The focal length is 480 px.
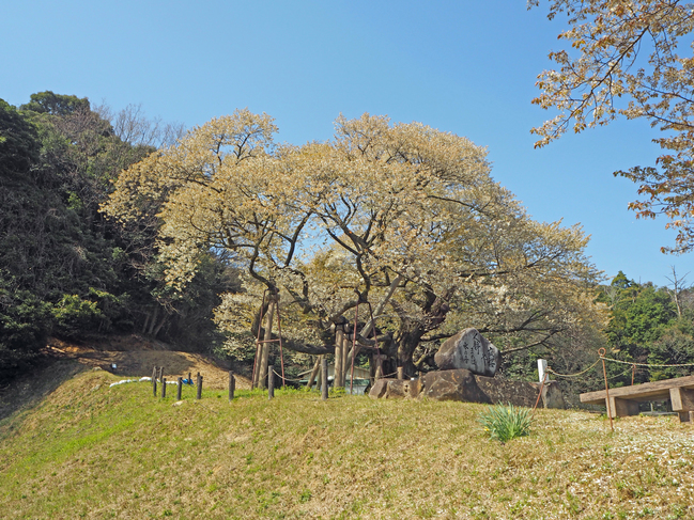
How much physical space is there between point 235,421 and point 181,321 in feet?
86.9

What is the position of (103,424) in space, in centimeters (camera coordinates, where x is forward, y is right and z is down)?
(1554, -787, 532)

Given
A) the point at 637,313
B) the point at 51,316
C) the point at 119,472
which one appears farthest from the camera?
the point at 637,313

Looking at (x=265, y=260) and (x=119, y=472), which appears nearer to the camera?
(x=119, y=472)

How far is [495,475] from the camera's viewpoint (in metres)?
6.95

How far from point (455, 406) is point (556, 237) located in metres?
13.2

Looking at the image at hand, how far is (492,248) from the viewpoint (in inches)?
826

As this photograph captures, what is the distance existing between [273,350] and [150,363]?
9.14m

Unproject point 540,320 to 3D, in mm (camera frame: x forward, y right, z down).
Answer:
(22062, 8875, 2795)

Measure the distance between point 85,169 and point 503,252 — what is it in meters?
28.6

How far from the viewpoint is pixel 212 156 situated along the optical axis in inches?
800

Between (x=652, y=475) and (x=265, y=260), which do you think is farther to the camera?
(x=265, y=260)

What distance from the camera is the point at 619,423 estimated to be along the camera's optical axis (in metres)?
8.85

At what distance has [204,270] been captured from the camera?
3412 centimetres

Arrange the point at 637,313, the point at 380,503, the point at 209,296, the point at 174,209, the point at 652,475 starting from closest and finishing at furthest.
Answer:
the point at 652,475 → the point at 380,503 → the point at 174,209 → the point at 209,296 → the point at 637,313

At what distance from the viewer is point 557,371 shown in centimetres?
3559

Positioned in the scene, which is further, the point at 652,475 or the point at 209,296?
the point at 209,296

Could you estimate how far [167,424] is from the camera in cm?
1339

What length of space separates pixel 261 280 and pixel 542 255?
12.5 meters

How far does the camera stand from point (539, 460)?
6.99 m

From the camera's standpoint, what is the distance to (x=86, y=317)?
88.2ft

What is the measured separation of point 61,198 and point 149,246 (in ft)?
19.6

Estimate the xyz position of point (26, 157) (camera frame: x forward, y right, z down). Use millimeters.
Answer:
(27969, -18649, -5968)
